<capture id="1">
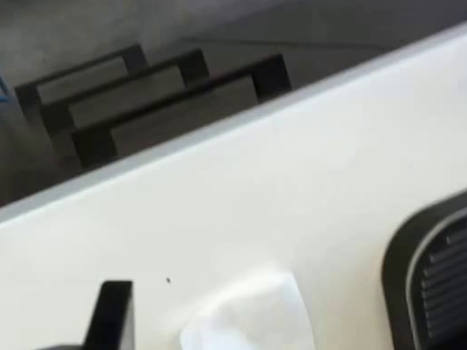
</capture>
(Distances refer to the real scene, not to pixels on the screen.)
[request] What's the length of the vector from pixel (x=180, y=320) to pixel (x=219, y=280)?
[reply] 46 millimeters.
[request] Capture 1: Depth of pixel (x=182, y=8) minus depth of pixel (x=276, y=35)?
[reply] 314 millimeters.
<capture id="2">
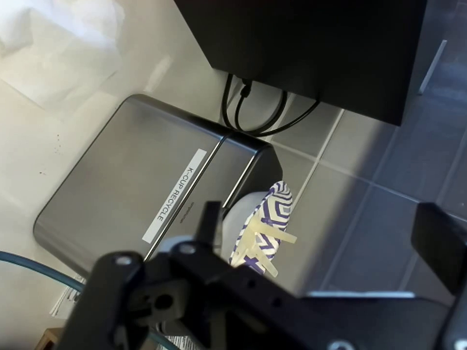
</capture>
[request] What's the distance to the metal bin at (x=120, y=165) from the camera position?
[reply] 439 millimeters.
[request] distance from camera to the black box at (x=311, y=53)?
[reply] 433 millimeters.
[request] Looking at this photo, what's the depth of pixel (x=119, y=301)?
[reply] 91 millimeters.
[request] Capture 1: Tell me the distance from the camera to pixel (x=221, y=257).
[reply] 544 millimeters.
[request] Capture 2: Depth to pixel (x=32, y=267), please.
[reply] 362 millimeters.
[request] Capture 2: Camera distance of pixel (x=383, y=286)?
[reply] 531 millimeters.
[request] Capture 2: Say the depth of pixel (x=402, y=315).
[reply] 86 millimeters.
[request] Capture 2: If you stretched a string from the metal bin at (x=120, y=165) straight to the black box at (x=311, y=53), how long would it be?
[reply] 269 millimeters.
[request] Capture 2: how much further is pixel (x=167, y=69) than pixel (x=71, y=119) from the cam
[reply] 99 millimeters.
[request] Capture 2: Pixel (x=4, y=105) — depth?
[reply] 366 millimeters.
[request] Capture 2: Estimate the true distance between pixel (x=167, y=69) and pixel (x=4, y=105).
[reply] 229 millimeters.
